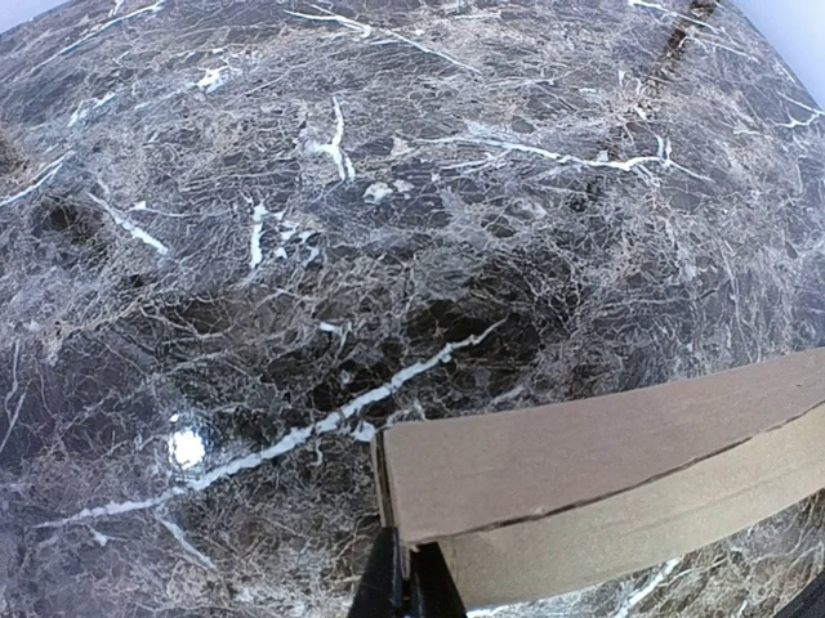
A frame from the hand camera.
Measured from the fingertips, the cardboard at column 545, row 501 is 3.2 centimetres away.
